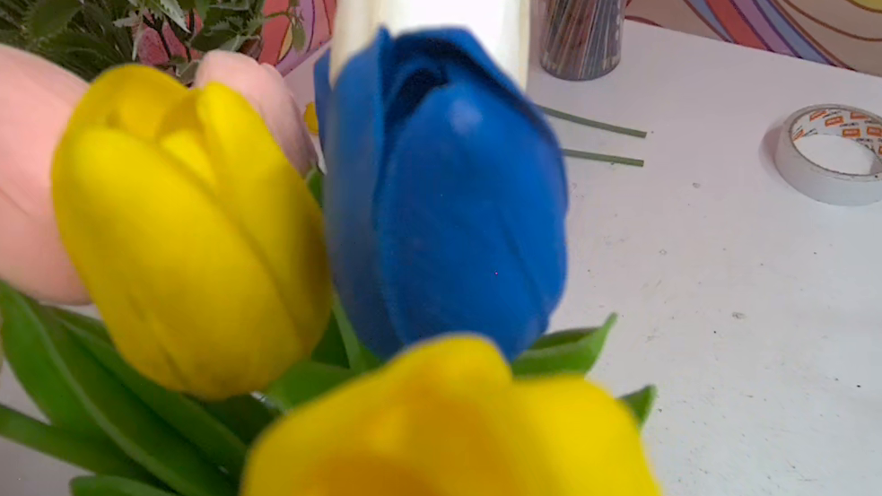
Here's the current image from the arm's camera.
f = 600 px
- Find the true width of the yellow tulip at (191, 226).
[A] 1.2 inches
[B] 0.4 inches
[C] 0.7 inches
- A
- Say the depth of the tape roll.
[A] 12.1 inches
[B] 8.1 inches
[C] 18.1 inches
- C
